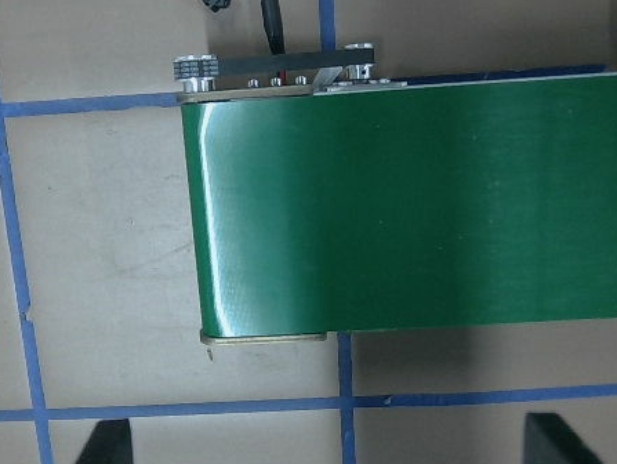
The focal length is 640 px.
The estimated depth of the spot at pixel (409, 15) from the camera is 43 centimeters.
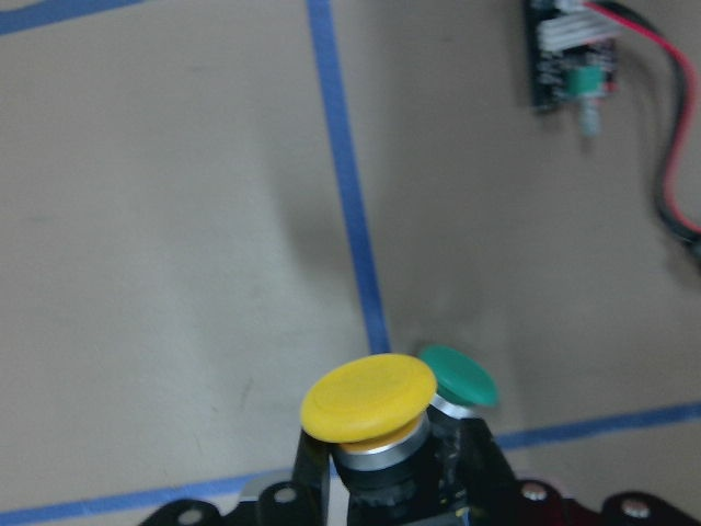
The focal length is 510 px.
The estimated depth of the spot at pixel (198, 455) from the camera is 26 centimeters.
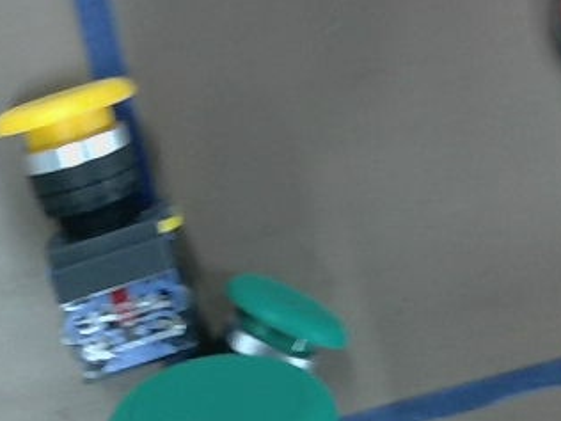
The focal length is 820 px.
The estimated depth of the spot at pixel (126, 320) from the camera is 23 centimeters.
